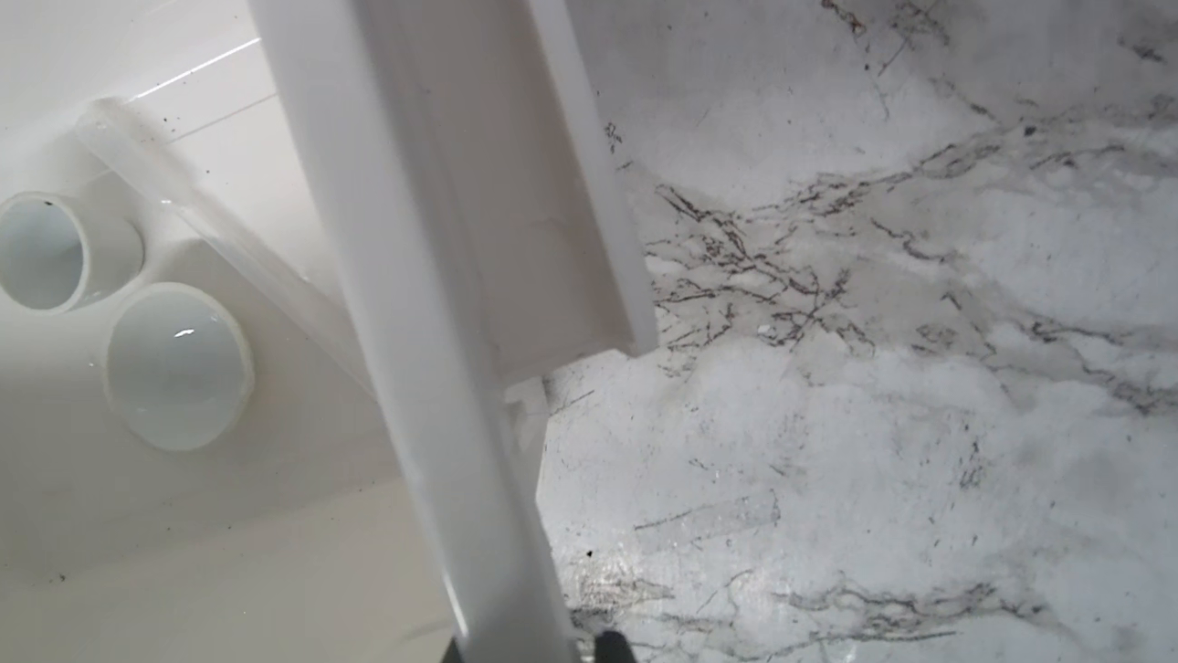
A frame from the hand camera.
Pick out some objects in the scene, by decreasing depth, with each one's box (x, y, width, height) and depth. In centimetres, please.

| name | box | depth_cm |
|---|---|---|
| small white cup | [102, 282, 152, 170] | 25.0 |
| white plastic tube | [74, 100, 299, 294] | 24.2 |

